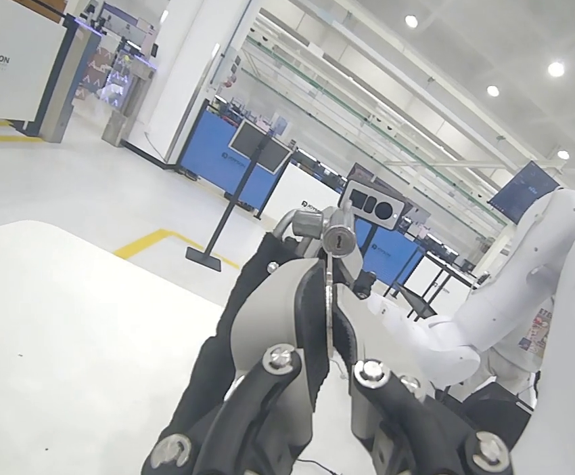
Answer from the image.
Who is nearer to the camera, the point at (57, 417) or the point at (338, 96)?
The point at (57, 417).
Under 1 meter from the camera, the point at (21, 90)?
No.
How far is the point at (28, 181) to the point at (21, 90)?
1.02 meters.
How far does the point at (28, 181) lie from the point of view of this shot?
2.45 meters.
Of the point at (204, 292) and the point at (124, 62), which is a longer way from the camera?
The point at (124, 62).
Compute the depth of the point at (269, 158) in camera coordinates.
2.61 meters.
